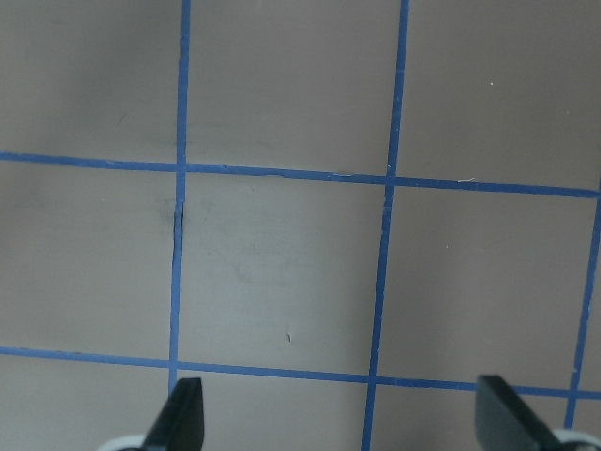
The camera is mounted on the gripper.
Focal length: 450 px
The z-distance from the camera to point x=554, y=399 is 21.0 in.
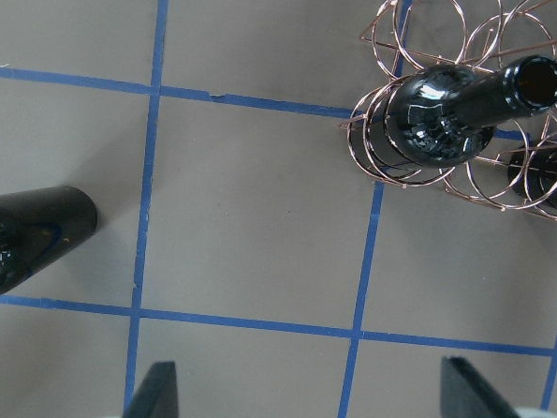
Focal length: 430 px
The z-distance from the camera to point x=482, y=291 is 19.1 in.
